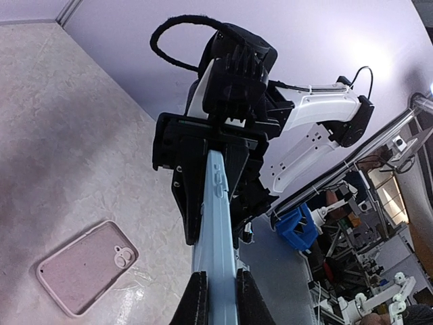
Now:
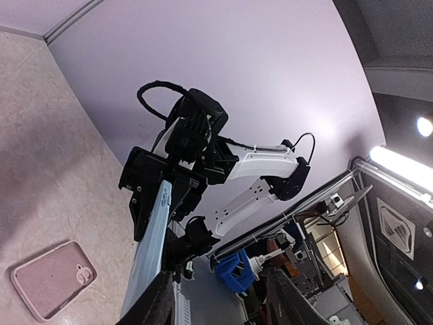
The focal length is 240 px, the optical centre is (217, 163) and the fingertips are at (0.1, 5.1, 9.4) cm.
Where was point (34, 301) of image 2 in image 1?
[64, 296]
